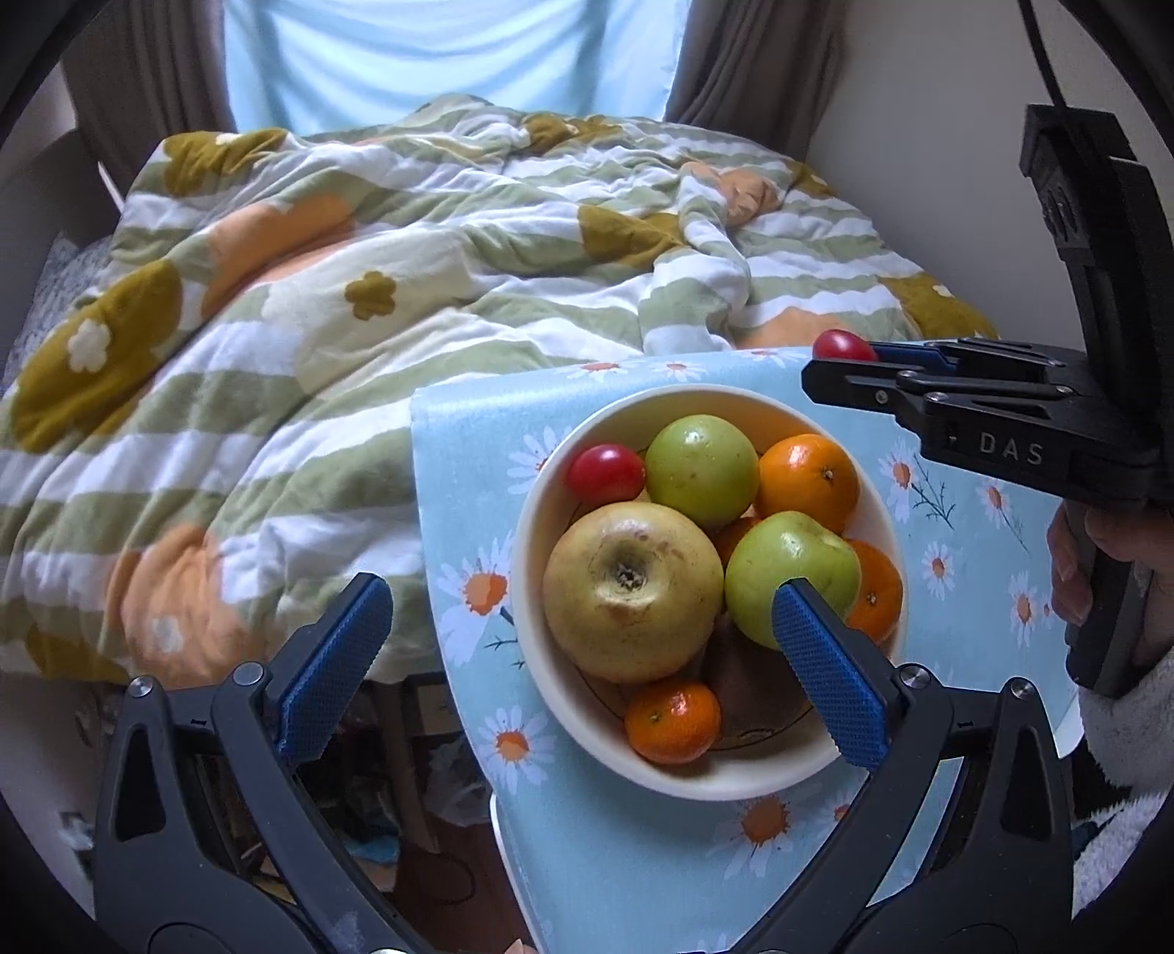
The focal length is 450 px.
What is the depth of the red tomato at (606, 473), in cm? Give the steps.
Actual size ≈ 3.4 cm
Edge pixels: (565, 481), (644, 467)
Size in pixels = √((644 − 565)² + (481 − 467)²) = 80 px
Distance from the camera = focal length × actual size / size in pixels = 450 × 3.4 / 80 = 19.1 cm
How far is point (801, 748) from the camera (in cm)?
15.3
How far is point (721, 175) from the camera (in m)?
0.794
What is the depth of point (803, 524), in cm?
15.2
